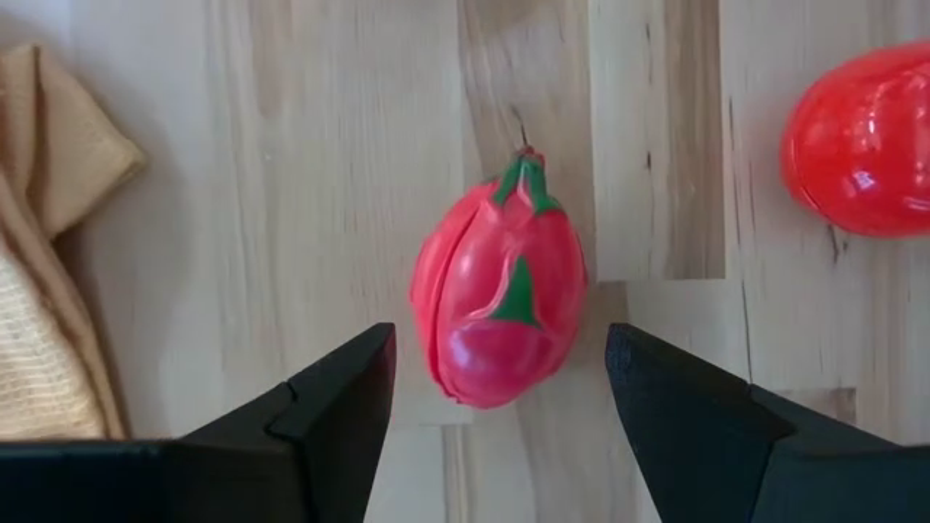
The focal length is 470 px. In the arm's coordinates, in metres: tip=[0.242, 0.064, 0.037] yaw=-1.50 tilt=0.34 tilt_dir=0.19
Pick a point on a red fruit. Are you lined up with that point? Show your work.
Red fruit: at (496, 302)
Spot straight below the gripper: (511, 345)
Gap right in the image ≈ -0.003 m
Gap up in the image ≈ 0.010 m
Image right, in the arm's axes = (cos(yaw), sin(yaw)) = (cos(-1.50), sin(-1.50)) = (0.071, -0.997)
Image up, in the arm's axes = (-sin(yaw), cos(yaw)) = (0.997, 0.071)
Move = gap right × image right + gap up × image up = -0.003 × (0.071, -0.997) + 0.010 × (0.997, 0.071) = (0.010, 0.004) m
New position = tip + move = (0.242, 0.064) + (0.010, 0.004) = (0.252, 0.068) m
Length of the move = √(0.010² + 0.004²) = 0.011 m
Lined up (within 0.02 m)? 0.011 < 0.02, so yes
